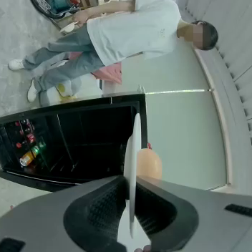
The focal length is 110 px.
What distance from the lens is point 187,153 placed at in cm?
150.6

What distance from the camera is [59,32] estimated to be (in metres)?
1.10

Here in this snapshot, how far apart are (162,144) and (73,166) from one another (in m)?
1.37

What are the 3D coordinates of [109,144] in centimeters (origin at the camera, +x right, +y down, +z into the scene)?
(-11.0, 12.0, 69.7)

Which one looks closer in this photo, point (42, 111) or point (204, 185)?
point (42, 111)

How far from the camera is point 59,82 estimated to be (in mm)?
915

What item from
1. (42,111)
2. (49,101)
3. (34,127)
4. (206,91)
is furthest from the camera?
(206,91)

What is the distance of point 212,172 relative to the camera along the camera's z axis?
4.550 ft

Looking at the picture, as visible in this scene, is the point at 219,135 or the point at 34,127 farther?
the point at 219,135

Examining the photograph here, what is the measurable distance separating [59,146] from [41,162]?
0.596 ft

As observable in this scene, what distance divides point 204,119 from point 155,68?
4.156 ft

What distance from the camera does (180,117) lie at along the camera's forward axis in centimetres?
163.6

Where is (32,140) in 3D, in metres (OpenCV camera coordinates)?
(-0.610, 0.099, 0.577)

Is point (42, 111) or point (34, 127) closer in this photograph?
point (42, 111)

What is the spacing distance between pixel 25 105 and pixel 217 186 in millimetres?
2755

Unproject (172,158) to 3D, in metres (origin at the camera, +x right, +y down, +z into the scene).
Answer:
(0.696, 0.495, 1.527)

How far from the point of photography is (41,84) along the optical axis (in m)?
0.88

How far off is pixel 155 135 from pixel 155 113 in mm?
361

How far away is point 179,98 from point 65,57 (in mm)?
1776

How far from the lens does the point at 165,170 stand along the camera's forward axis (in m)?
1.50

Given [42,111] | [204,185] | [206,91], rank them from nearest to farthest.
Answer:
[42,111] → [204,185] → [206,91]

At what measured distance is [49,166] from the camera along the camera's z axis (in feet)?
1.70

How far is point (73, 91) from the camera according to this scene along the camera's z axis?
1040 millimetres
